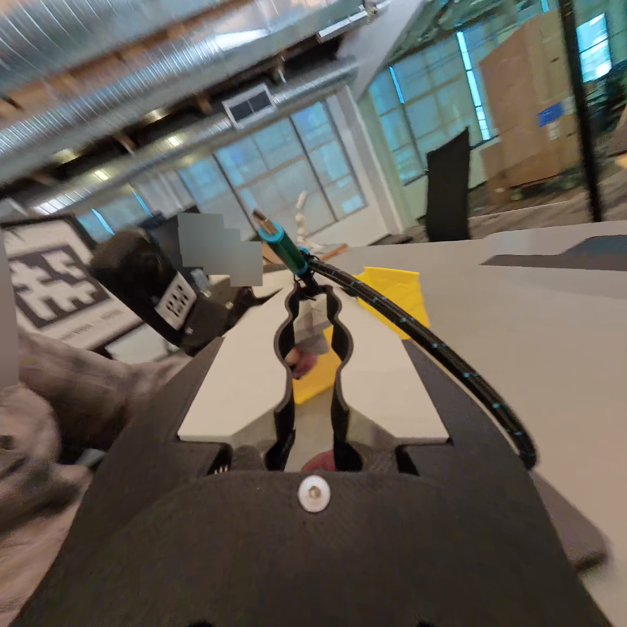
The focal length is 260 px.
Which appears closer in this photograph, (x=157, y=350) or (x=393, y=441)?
(x=393, y=441)

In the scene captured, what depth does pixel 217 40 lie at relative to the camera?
2518 mm

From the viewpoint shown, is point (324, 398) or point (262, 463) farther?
point (324, 398)

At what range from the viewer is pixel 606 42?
349.5 centimetres

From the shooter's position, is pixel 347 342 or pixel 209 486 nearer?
pixel 209 486

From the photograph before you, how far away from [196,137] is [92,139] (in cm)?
146.9

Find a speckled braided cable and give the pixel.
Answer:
[424,342]

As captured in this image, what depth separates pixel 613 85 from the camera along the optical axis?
3507 mm

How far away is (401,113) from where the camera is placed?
15.789 ft

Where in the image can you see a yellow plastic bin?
(390, 288)

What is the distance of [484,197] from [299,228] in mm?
3816

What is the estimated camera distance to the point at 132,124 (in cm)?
346.3

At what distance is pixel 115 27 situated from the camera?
6.397 feet

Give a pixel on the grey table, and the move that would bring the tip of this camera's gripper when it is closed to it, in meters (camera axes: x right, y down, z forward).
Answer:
(508,322), offset (0.280, 0.027, 0.225)

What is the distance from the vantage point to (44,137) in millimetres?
2502

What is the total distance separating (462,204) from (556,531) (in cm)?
114.2

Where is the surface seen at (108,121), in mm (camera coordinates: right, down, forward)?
(-2077, -1944, 2666)

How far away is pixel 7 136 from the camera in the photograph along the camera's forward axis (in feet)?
7.86

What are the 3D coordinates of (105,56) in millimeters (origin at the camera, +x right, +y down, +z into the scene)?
(-2058, -2543, 2605)

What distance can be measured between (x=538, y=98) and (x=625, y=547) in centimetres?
395.9
